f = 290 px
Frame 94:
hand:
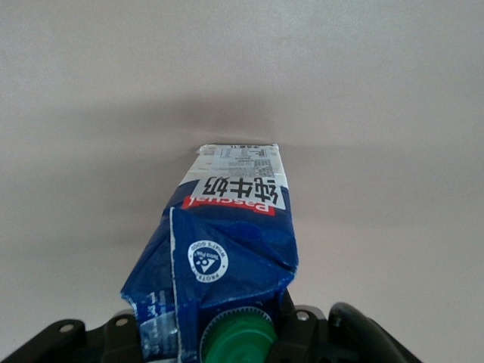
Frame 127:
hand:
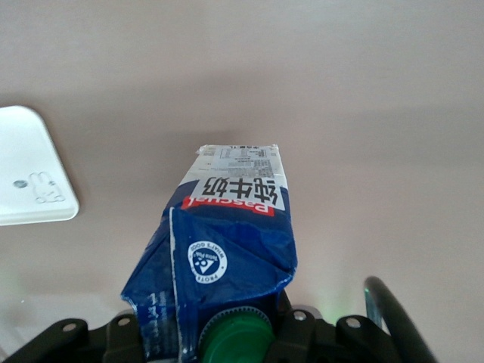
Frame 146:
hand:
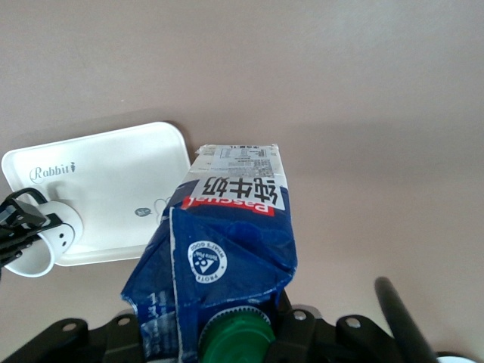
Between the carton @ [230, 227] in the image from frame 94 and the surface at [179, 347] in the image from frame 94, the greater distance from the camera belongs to the carton @ [230, 227] in the image from frame 94.
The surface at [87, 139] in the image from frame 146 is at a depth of 44.3 cm.
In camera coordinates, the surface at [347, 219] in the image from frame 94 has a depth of 31.3 cm.
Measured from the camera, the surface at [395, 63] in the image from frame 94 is 25.5 cm away.
